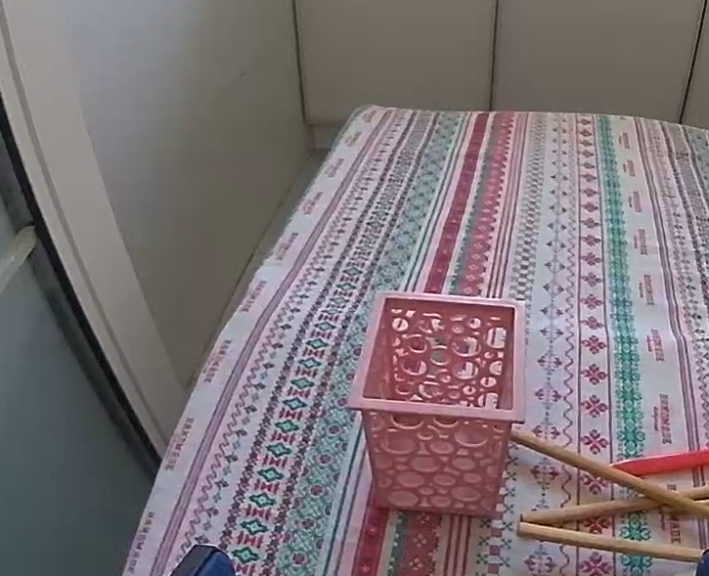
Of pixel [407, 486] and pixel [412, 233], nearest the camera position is pixel [407, 486].
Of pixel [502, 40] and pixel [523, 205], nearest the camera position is pixel [523, 205].
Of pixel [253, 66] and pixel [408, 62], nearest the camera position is pixel [253, 66].
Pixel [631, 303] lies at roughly 18 inches from the camera.
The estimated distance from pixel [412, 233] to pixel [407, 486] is 11 inches.
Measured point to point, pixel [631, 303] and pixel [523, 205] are 6 inches apart.
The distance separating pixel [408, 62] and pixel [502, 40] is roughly 8 inches.
